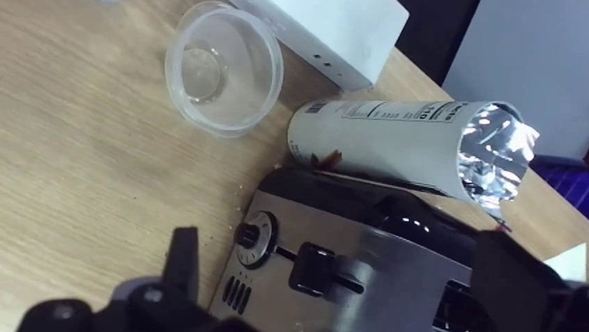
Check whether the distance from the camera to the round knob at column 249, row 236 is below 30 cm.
Nope

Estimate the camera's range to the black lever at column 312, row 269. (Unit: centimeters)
Approx. 34.1 cm

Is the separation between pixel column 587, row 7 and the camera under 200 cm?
Yep

